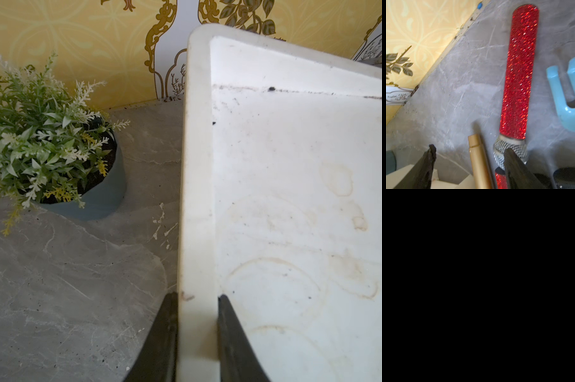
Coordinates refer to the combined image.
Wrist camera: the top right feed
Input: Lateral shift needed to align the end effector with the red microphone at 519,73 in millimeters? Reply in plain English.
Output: The off-center distance of the red microphone at 519,73 from the gripper centerline is 76 mm to the right.
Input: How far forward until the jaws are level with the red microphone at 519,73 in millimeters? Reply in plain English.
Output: The along-axis distance from the fingertips to the red microphone at 519,73 works out to 93 mm.
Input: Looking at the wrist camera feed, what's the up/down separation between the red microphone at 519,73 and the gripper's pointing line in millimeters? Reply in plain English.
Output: The TCP, moving up or down in the tool frame to center on the red microphone at 519,73, needs to go 37 mm up.
